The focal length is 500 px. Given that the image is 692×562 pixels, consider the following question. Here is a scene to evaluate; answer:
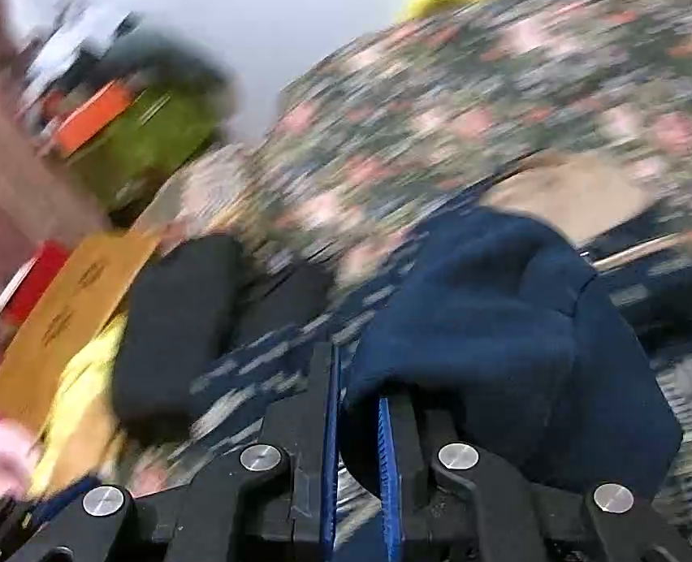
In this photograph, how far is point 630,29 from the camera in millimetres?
494

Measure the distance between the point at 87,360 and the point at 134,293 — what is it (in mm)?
119

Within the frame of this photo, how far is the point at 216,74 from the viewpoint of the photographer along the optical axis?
1.676 meters

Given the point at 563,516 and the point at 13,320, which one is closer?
the point at 563,516

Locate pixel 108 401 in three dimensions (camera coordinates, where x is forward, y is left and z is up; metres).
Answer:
(0.528, 0.275, -0.145)

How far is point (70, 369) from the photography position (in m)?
0.626

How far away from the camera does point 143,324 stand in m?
0.569

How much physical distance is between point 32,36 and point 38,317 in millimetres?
1241

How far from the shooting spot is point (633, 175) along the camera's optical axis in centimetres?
48.8

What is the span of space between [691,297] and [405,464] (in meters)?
0.225

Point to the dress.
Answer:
(491, 315)

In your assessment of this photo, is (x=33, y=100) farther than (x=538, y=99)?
Yes

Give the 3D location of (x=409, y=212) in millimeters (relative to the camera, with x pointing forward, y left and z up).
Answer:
(482, -62, 66)

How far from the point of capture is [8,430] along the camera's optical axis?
666 millimetres

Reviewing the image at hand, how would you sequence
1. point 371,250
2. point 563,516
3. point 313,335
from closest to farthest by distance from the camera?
point 563,516
point 313,335
point 371,250

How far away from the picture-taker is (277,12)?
1.459 m

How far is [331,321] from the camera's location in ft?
1.350

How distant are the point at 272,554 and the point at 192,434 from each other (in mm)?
470
